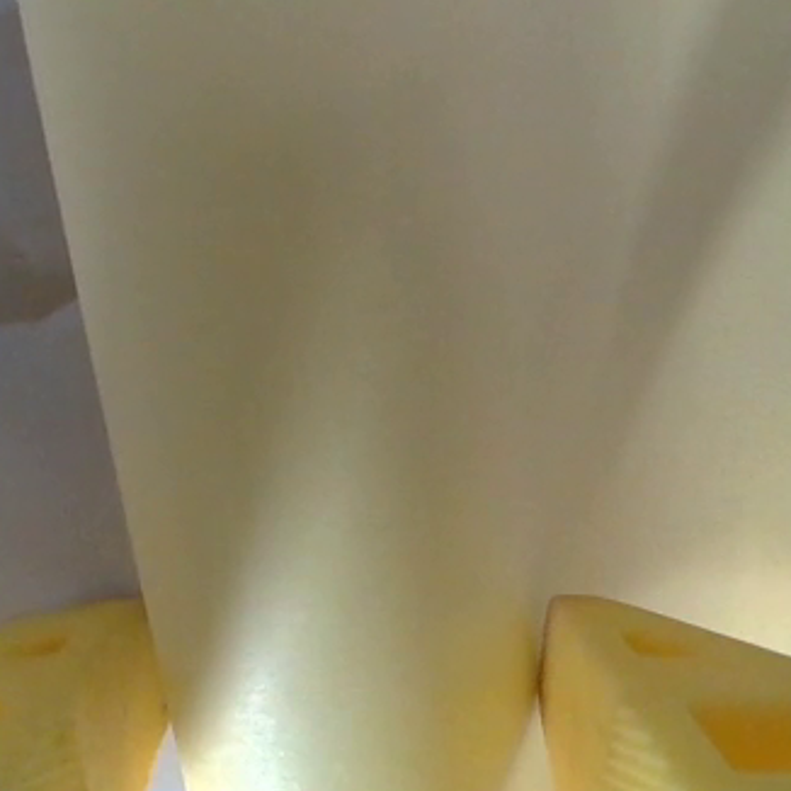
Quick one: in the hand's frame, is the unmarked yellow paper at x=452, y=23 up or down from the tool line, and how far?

Up 57 mm.

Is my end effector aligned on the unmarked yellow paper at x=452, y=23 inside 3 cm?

No

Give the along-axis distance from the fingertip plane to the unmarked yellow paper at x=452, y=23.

Approx. 15 mm.

